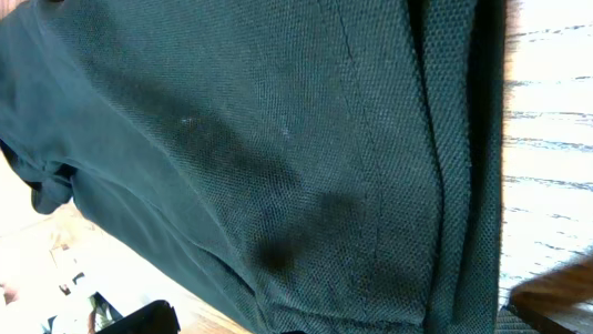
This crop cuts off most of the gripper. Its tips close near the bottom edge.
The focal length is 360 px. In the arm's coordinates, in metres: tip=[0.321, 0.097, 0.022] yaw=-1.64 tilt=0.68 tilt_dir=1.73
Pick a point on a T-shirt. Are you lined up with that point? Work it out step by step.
T-shirt: pixel (258, 125)
Going straight down, the gripper lands at: (335, 321)
Error right in the image ≈ -0.045 m
Error up in the image ≈ 0.037 m
Image right, in the arm's axes = (cos(yaw), sin(yaw)) = (cos(-1.64), sin(-1.64)) = (-0.069, -0.998)
Image up, in the arm's axes = (-sin(yaw), cos(yaw)) = (0.998, -0.069)
Move = error right * image right + error up * image up = -0.045 * (-0.069, -0.998) + 0.037 * (0.998, -0.069) = (0.040, 0.042) m
New position = tip + move = (0.321, 0.097) + (0.040, 0.042) = (0.361, 0.139) m
Distance to move = sqrt(0.040^2 + 0.042^2) = 0.058 m
Lined up (within 0.02 m)? 0.058 >= 0.02, so no
